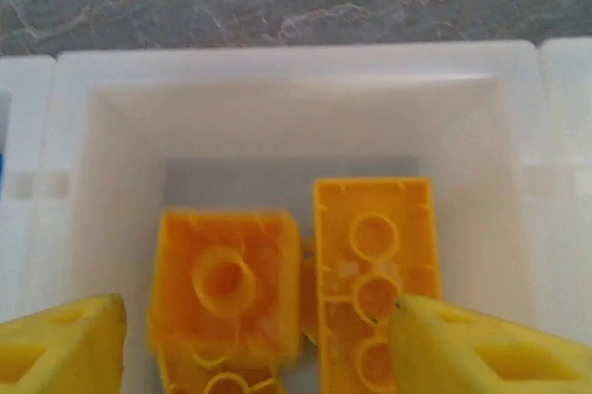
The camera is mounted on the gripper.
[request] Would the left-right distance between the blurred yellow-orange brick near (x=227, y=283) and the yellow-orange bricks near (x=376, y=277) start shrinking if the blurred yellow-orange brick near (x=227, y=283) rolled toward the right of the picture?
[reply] Yes.
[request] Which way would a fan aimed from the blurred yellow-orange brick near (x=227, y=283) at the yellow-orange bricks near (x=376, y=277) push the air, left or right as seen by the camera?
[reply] Right.
